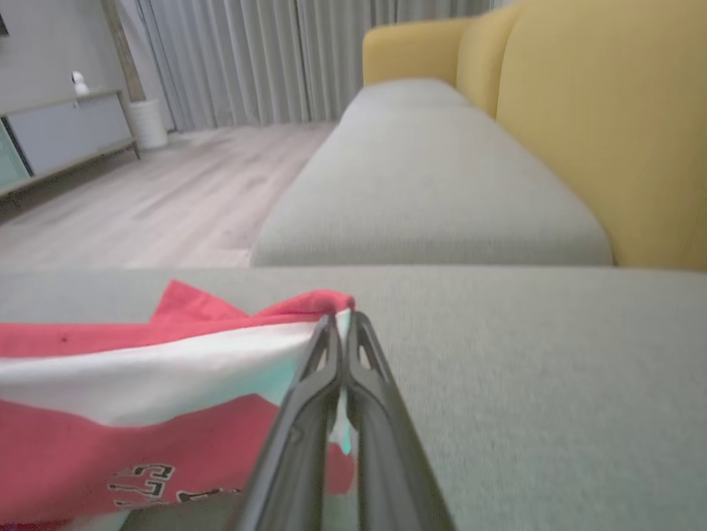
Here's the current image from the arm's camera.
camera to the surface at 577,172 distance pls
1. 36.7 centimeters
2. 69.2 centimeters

2

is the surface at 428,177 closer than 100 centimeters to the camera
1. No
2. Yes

2

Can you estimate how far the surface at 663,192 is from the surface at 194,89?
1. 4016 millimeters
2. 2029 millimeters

1

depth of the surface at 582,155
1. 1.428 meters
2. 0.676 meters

2

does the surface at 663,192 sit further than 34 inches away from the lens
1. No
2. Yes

1

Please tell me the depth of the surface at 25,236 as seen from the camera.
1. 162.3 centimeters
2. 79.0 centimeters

1

